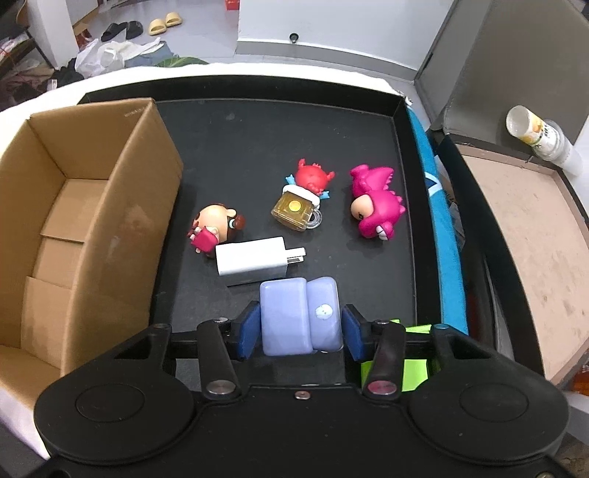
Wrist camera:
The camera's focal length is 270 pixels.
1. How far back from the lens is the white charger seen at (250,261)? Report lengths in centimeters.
17.9 cm from the camera.
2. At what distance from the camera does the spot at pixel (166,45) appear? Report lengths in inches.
That's 41.1 in.
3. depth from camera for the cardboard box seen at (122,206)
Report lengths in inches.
It's roughly 5.1 in from the lens.
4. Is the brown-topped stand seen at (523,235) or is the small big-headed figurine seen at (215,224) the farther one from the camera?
The brown-topped stand, I'd say.
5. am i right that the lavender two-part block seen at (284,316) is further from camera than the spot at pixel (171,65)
no
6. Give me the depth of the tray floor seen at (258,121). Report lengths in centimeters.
Looks like 27.4 cm.
